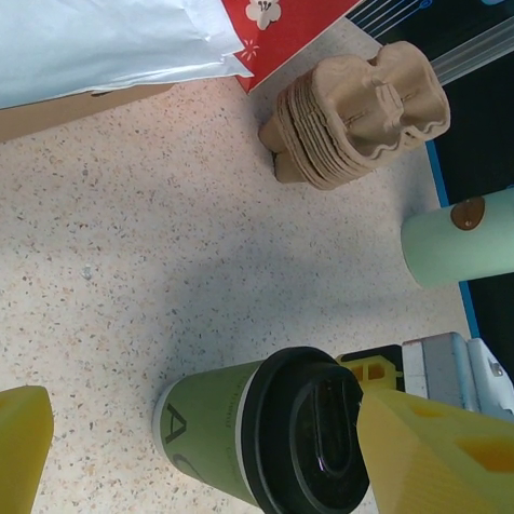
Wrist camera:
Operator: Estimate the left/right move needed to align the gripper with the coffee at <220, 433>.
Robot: 0.9 cm right
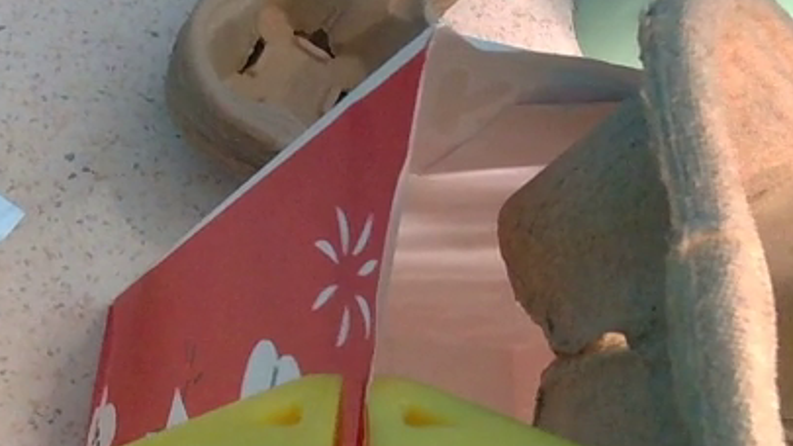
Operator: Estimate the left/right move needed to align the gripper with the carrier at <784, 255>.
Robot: 7.8 cm right
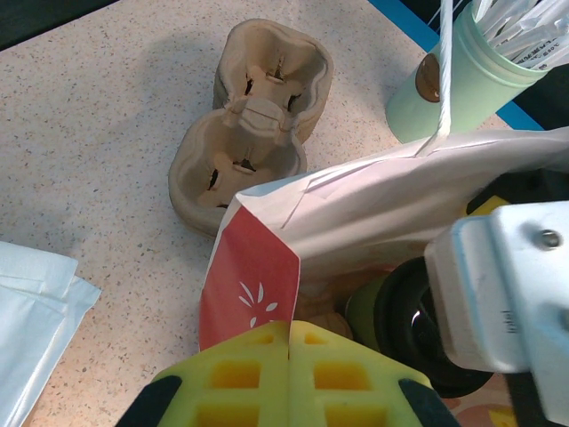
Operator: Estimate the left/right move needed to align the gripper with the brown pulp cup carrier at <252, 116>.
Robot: 3.3 cm left
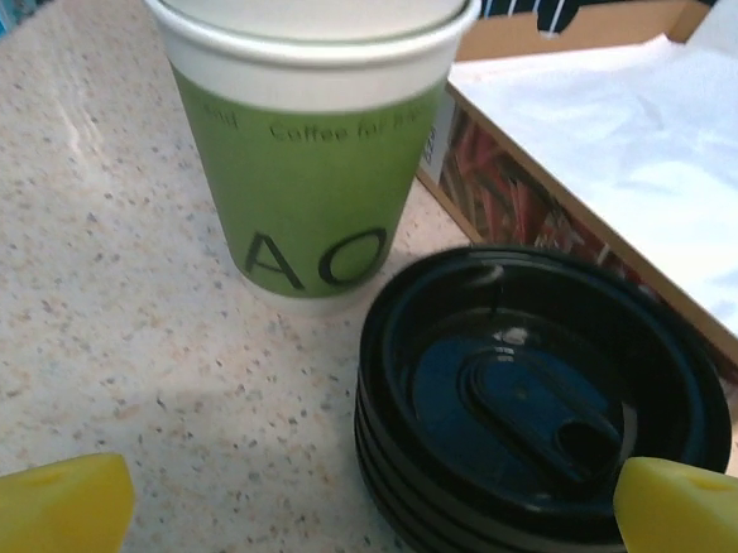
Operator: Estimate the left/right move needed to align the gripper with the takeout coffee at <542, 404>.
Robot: 4.6 cm right
